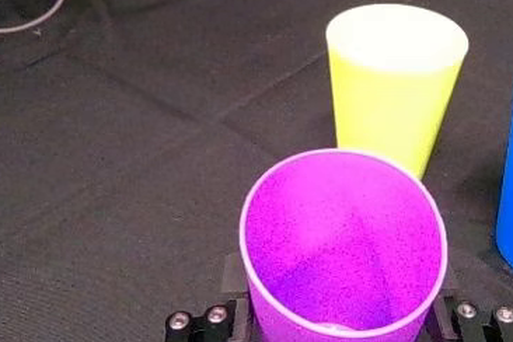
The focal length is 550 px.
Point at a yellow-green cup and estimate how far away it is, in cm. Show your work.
Location: (402, 77)
Edges: (330, 60), (447, 102)
Size in pixels = √((447 − 330)² + (102 − 60)²) = 124 px
True size ≈ 5.5 cm
Depth = focal length × true size ÷ size in pixels = 550 × 5.5 ÷ 124 = 24.4 cm
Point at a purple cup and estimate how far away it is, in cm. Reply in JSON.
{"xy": [344, 245], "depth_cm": 18.6}
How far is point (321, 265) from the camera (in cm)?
19.0
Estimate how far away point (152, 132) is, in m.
0.321
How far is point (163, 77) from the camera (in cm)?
36.8
